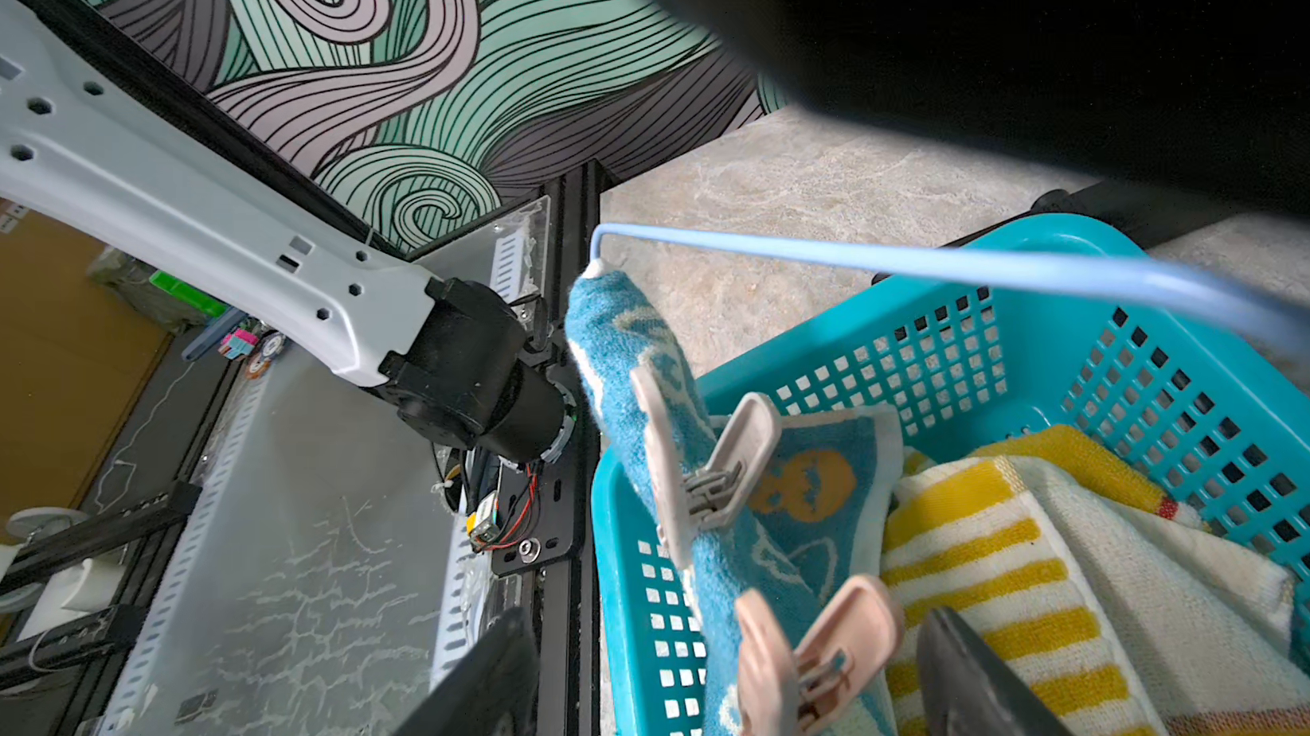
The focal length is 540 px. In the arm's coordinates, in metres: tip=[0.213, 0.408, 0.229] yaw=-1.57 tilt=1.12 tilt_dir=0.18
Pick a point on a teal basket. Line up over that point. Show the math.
Teal basket: pixel (992, 364)
Spot straight below the gripper: (868, 708)
Gap right in the picture ≈ 0.093 m
Gap up in the picture ≈ 0.141 m
Picture right, in the arm's axes = (cos(yaw), sin(yaw)) = (cos(-1.57), sin(-1.57)) = (0.001, -1.000)
Picture up, in the arm's axes = (-sin(yaw), cos(yaw)) = (1.000, 0.001)
Move = gap right × picture right + gap up × picture up = 0.093 × (0.001, -1.000) + 0.141 × (1.000, 0.001) = (0.141, -0.093) m
Target = tip + move = (0.213, 0.408) + (0.141, -0.093) = (0.354, 0.315) m
Length of the move = √(0.141² + (-0.093)²) = 0.169 m
Lined up already (within 0.02 m)? 0.169 ≥ 0.02, so no
